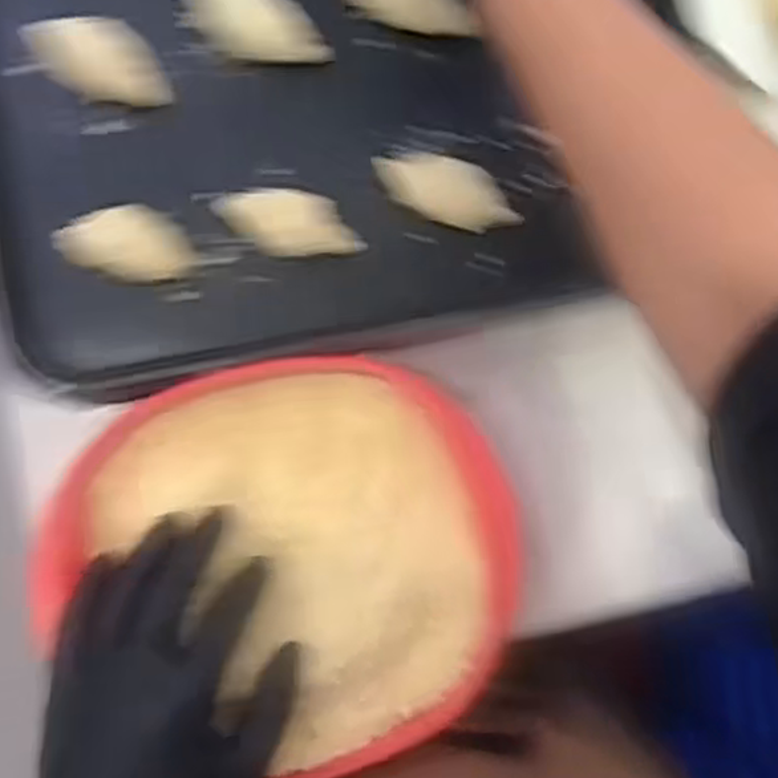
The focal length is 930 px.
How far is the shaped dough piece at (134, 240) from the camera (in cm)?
48.8
